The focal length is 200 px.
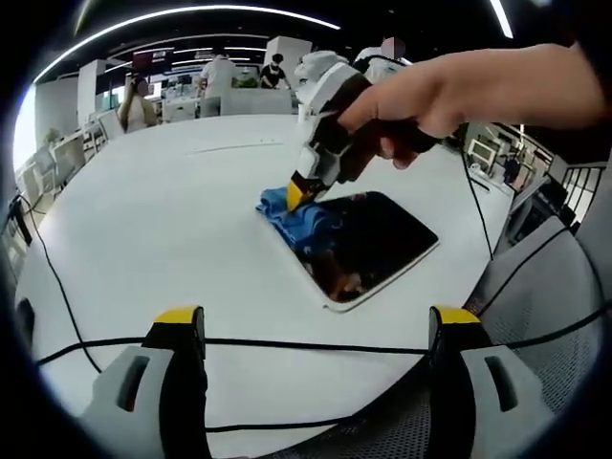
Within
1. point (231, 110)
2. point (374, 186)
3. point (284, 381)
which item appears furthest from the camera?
point (231, 110)

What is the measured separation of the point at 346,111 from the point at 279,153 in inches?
17.15

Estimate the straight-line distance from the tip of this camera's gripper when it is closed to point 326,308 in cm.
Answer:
7.4

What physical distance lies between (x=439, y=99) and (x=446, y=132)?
3.2 cm

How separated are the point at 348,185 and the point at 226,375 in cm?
40.3

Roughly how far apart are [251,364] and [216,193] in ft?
0.97

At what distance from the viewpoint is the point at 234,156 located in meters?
0.51

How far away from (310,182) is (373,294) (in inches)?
5.63

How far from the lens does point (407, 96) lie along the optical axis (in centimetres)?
13.0

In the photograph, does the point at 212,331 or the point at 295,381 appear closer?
the point at 295,381

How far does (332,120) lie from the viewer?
0.18 meters

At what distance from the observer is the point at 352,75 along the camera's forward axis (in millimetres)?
153

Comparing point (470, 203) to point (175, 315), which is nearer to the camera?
point (175, 315)

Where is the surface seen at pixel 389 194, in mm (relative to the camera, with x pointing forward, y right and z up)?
(433, 172, 80)

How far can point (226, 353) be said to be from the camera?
136 mm

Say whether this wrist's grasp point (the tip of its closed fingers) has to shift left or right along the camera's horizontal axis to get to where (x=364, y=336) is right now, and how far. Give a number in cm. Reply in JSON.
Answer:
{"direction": "right", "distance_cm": 5.1}

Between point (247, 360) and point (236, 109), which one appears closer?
point (247, 360)

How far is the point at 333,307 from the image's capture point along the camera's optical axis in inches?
7.48

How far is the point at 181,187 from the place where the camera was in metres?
0.34

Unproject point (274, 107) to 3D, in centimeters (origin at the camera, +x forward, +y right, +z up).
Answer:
(113.1, -25.4, 79.7)

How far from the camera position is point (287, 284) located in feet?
0.68

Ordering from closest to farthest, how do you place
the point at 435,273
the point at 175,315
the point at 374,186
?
the point at 175,315, the point at 435,273, the point at 374,186

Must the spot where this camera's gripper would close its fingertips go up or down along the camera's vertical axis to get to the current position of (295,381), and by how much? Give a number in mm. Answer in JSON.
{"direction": "down", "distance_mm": 70}

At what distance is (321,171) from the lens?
210 mm

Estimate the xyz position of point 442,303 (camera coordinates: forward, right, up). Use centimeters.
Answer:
(20.7, 16.3, -9.3)

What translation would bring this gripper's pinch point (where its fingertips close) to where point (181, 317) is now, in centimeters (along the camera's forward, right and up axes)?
(-4.2, -6.7, 0.4)

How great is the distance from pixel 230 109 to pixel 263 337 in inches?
49.00
